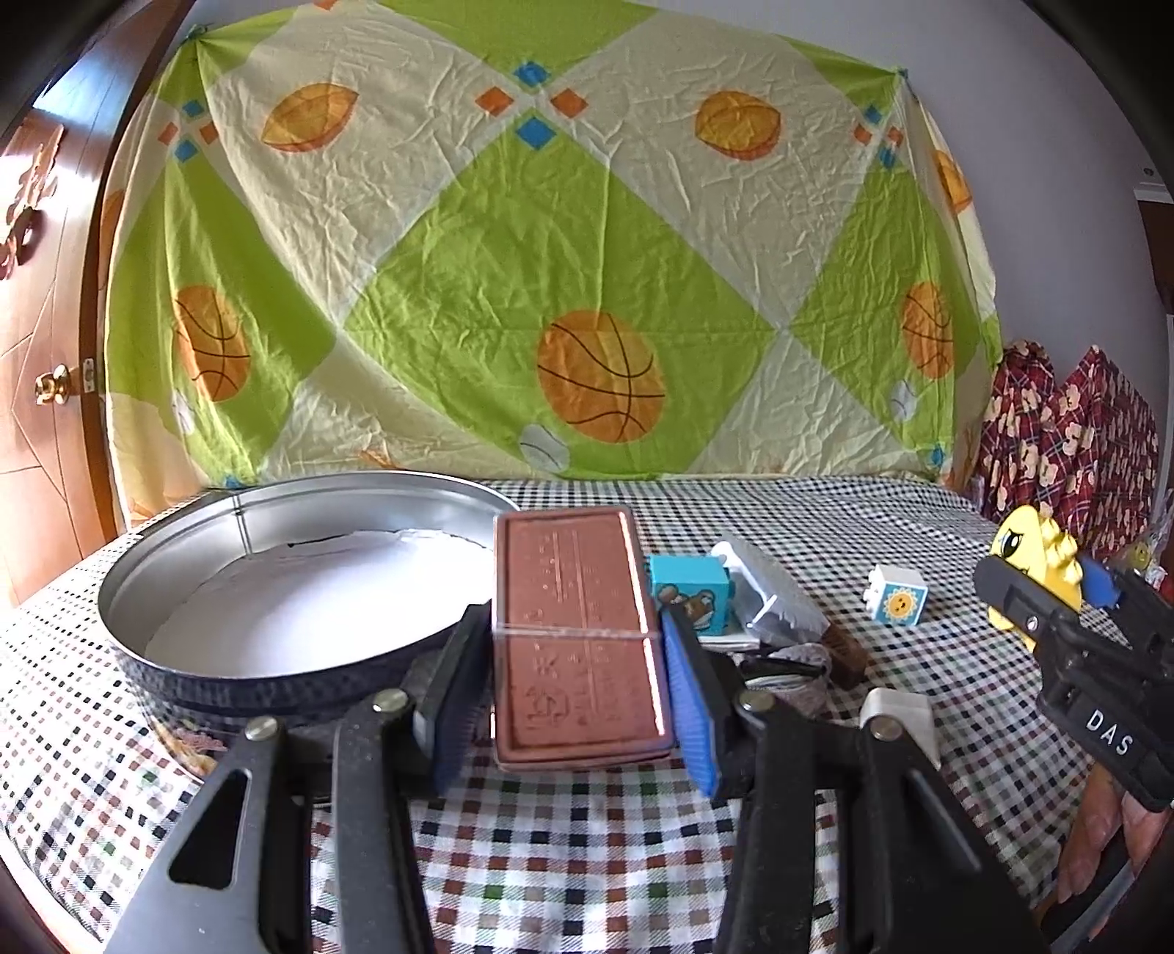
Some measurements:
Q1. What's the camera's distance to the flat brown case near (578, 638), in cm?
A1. 10.7 cm

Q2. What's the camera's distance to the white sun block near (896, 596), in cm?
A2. 24.9 cm

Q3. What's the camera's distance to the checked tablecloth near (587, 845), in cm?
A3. 12.6 cm

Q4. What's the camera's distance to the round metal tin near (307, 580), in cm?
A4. 28.5 cm

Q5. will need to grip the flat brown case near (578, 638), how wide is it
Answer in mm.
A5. 41 mm

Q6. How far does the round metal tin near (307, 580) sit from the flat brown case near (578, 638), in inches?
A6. 10.5 in

